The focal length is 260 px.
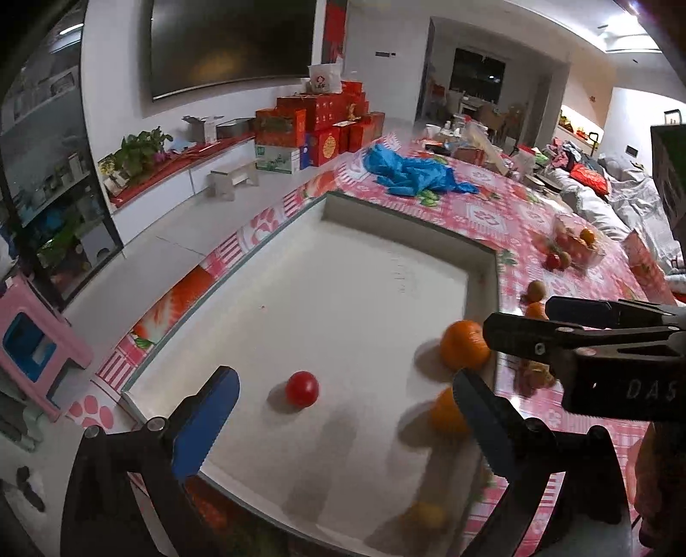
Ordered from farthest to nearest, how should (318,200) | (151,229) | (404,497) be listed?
(151,229) > (318,200) > (404,497)

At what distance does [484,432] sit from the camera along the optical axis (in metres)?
0.074

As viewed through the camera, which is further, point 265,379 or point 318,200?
point 318,200

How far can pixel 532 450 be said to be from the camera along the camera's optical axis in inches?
2.02

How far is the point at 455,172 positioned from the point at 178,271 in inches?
44.20

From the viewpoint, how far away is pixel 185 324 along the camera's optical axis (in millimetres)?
160

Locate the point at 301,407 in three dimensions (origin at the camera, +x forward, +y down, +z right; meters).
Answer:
(0.160, 0.075, -0.029)

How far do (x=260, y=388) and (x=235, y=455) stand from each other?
5.1cm

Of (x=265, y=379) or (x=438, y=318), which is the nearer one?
(x=265, y=379)

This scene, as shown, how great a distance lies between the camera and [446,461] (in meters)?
0.139

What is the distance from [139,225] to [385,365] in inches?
58.30

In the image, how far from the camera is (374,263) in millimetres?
264

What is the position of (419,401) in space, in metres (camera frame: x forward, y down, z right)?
(0.169, 0.076, 0.052)

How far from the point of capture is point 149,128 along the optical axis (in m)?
1.014

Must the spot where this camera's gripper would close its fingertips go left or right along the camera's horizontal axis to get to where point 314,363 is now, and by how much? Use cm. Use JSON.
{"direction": "left", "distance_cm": 2.2}

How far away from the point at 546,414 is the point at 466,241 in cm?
19.6

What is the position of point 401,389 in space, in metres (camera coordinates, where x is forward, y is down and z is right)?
(0.175, 0.068, 0.039)

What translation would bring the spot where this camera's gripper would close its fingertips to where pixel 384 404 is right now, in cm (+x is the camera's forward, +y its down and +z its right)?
(3.6, 4.0, 2.7)

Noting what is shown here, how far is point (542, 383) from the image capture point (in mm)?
167

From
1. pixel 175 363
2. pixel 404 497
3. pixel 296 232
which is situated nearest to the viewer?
pixel 404 497

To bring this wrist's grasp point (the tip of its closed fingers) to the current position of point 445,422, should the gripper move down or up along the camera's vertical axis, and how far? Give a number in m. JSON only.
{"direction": "down", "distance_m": 0.044}

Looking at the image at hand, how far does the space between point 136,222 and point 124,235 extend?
97 mm

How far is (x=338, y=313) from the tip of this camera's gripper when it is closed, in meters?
0.088

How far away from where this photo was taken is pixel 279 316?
0.685 feet

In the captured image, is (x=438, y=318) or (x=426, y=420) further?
(x=438, y=318)

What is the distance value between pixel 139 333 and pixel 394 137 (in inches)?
27.15

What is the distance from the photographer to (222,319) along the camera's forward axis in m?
0.196
